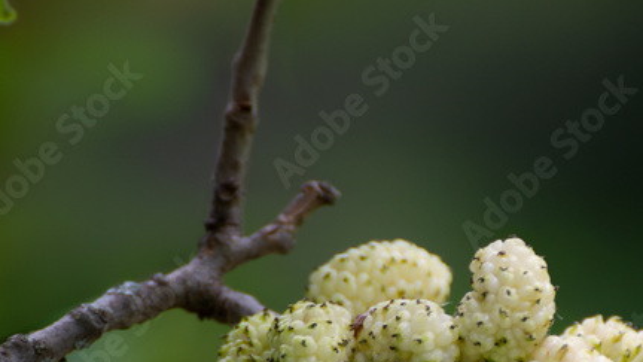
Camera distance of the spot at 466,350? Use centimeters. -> 19.1
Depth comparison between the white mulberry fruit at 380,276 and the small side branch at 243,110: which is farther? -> small side branch
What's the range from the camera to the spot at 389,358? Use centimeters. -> 18.7
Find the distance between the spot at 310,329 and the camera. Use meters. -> 0.189
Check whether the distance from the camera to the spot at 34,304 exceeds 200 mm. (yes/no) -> yes
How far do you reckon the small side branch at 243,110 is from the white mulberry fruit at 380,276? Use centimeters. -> 5.2
